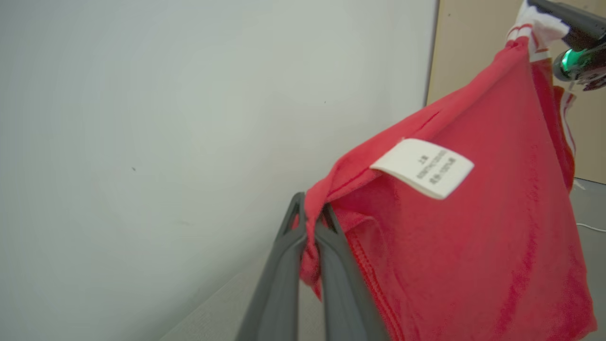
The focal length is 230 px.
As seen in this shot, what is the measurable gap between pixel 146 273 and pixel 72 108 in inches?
14.12

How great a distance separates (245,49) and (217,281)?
579mm

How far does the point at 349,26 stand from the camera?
2.036 feet

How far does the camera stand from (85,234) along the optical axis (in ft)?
1.320

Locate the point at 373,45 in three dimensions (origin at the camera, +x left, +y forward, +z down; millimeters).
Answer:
(-216, 699, -360)

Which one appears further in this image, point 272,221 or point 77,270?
point 272,221

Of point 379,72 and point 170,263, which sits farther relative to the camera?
point 379,72

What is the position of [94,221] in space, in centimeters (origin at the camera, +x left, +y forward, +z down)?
(37.4, 40.4, 10.4)

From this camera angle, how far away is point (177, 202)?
488 mm

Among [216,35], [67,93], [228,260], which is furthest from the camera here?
[228,260]

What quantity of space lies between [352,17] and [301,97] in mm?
263

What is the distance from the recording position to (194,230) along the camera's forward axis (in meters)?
0.532

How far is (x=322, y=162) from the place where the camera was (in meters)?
0.727

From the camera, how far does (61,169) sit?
35.5 cm

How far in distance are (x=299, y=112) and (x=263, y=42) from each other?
0.608ft

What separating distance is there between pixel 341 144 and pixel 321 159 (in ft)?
0.299

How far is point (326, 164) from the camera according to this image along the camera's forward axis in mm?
740

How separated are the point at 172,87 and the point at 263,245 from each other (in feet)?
1.568

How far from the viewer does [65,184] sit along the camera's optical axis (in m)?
0.364

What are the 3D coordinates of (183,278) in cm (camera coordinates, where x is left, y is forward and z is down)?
(28.5, 55.4, 27.6)

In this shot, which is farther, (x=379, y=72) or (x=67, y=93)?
(x=379, y=72)

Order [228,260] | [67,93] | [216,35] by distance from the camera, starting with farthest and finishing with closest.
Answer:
[228,260] → [216,35] → [67,93]

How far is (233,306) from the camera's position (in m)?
0.417
